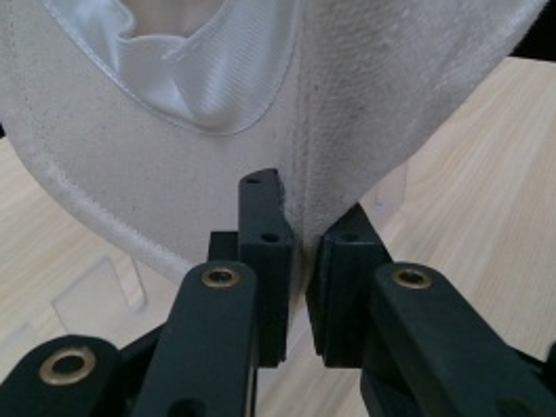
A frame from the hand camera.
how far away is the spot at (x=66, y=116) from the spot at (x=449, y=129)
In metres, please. The segment joining the spot at (x=449, y=129) and the spot at (x=66, y=116) has a length of 0.294 m.
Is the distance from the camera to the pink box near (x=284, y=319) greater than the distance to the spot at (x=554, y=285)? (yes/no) This photo doesn't show any pink box.
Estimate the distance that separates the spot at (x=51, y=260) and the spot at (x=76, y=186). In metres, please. The real-world distance between the spot at (x=51, y=260) and the spot at (x=76, y=186) is approximately 0.189 m.
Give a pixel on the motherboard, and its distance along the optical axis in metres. I don't see any motherboard in this image.
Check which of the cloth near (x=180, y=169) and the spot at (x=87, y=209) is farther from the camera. Between the spot at (x=87, y=209) and the cloth near (x=180, y=169), the one that lies farther from the camera is the cloth near (x=180, y=169).
